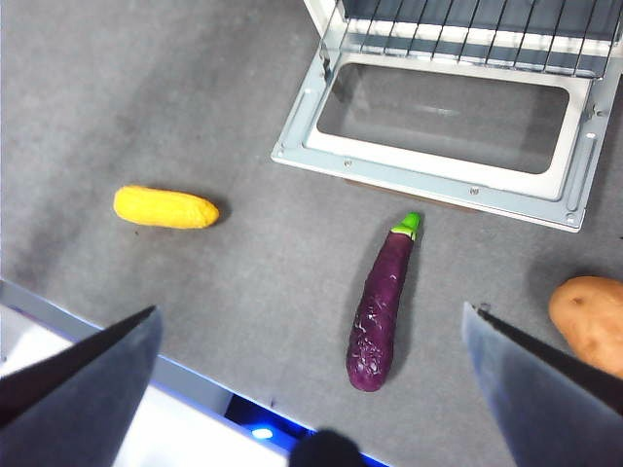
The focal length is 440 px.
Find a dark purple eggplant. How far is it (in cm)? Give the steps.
Position in the image: (377, 306)
Edges: (362, 390), (396, 224)
Size in the image = √((396 - 362)² + (390 - 224)²) = 169 px
Physical size ≈ 15.5 cm
Distance = focal length · physical size / size in the image = 440 · 15.5 / 169 = 40.4 cm
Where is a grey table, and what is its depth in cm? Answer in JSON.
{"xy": [195, 97], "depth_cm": 56.9}
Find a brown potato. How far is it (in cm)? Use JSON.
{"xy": [587, 321], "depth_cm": 32.4}
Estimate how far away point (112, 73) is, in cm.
62.8
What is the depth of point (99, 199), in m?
0.57
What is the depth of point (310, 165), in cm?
43.9
